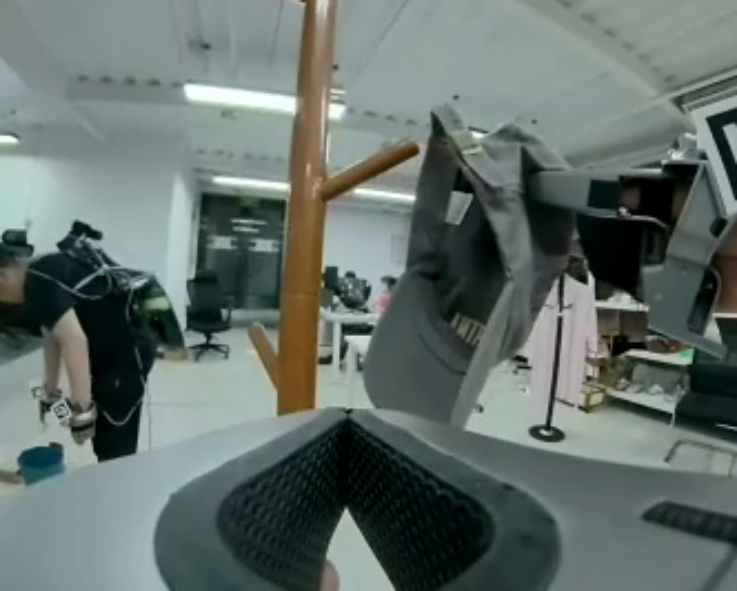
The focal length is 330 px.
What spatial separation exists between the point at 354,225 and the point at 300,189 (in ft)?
16.022

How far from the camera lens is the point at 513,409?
9.665ft

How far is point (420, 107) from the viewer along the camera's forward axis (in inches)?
115.49

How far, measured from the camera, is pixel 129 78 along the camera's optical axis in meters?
2.197

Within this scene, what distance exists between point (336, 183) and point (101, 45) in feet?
9.952

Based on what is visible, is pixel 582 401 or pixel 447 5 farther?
pixel 582 401

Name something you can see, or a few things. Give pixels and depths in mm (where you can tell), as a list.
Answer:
- cap [467, 287]
- coat stand [314, 127]: 246 mm

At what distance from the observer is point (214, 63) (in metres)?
2.125

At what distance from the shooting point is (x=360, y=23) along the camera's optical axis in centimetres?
175.8

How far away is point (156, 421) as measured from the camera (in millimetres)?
2245

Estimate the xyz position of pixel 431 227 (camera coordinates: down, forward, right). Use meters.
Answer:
(-0.059, 0.290, 0.057)

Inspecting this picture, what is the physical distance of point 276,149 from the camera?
4.136 meters

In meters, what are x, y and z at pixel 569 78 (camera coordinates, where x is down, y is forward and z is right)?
(-1.685, 2.162, 1.665)

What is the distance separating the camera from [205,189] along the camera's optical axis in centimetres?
480.6

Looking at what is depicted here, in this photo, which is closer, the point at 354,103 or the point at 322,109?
the point at 322,109

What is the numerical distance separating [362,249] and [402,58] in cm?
315.9

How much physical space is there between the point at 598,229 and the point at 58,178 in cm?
496.1

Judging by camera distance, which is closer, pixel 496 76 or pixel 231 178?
pixel 496 76
